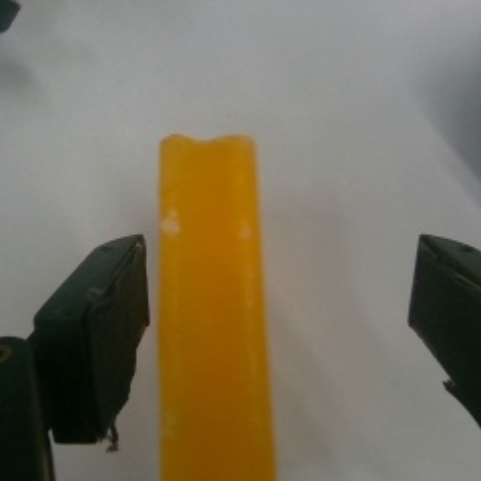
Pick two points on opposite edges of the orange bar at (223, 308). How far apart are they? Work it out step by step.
Real size ≈ 2.7 cm
Edges: (161, 310), (264, 307)
Size in the image = √((264 - 161)² + (310 - 307)²) = 103 px
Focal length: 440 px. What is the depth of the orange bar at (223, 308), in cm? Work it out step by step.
Distance from the camera = focal length · real size / size in the image = 440 · 2.7 / 103 = 11.5 cm
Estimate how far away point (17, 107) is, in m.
0.20
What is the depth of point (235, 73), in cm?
20.8
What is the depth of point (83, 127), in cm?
19.8
